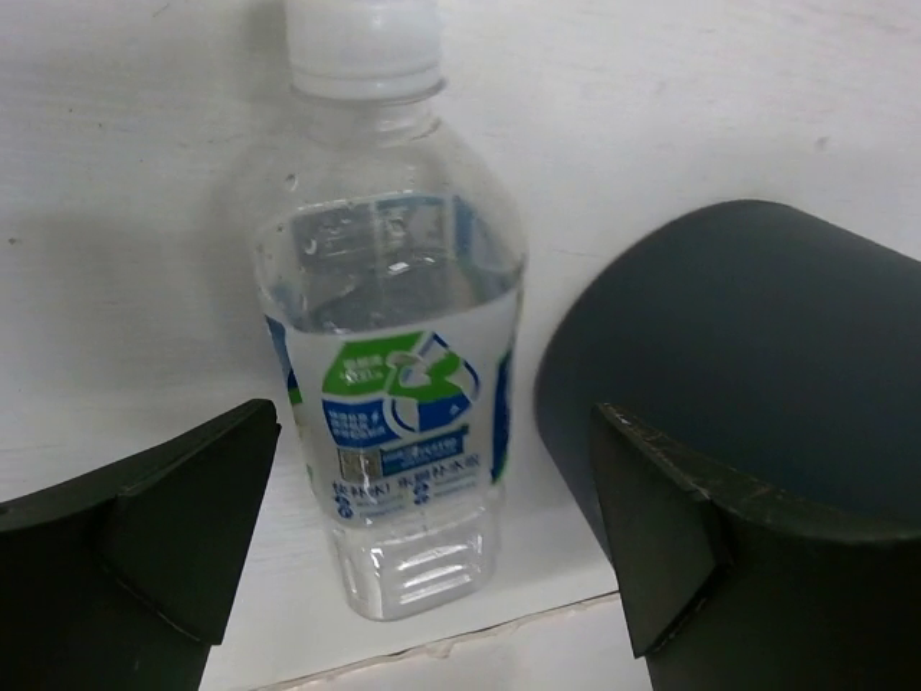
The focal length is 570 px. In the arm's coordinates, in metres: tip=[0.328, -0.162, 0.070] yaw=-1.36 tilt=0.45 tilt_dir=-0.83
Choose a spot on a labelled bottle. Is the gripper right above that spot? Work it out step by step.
Labelled bottle: pixel (396, 405)
Going straight down, the gripper lands at: (429, 414)
Error right in the image ~ -0.011 m
Error up in the image ~ 0.015 m
Image right, in the arm's axes = (cos(yaw), sin(yaw)) = (cos(-1.36), sin(-1.36)) = (0.209, -0.978)
Image up, in the arm's axes = (-sin(yaw), cos(yaw)) = (0.978, 0.209)
Move = error right * image right + error up * image up = -0.011 * (0.209, -0.978) + 0.015 * (0.978, 0.209) = (0.012, 0.014) m
Goal = tip + move = (0.328, -0.162) + (0.012, 0.014) = (0.340, -0.148) m
Distance to move = sqrt(0.012**2 + 0.014**2) = 0.018 m
Lined up (within 0.02 m)? 0.018 < 0.02, so yes
